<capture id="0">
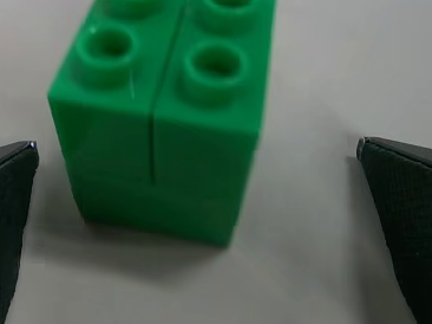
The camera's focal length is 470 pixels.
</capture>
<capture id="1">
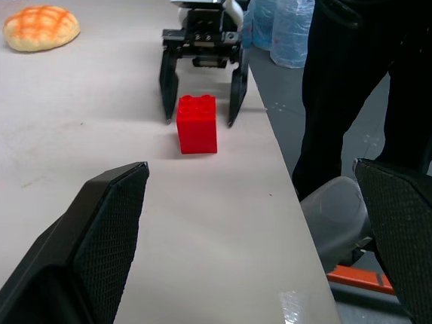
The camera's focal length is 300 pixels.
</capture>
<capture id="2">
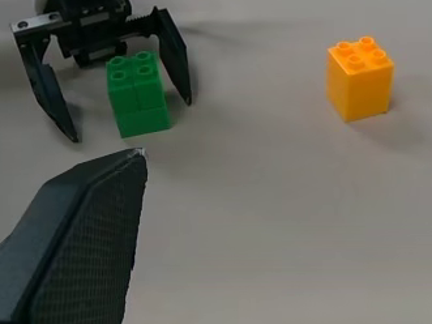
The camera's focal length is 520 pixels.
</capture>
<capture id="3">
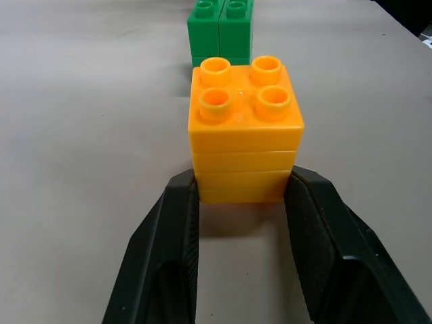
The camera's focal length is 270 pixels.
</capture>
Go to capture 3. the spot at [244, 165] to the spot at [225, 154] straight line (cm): 0.8
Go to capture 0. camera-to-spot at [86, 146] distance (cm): 7.5
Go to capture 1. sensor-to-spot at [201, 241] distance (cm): 18.5
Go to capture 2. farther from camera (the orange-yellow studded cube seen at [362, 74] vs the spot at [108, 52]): spot at [108, 52]
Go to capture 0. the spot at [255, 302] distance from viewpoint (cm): 8.9
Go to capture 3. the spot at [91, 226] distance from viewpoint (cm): 9.5
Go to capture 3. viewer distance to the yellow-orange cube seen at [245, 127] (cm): 7.3
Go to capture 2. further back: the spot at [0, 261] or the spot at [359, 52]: spot at [359, 52]
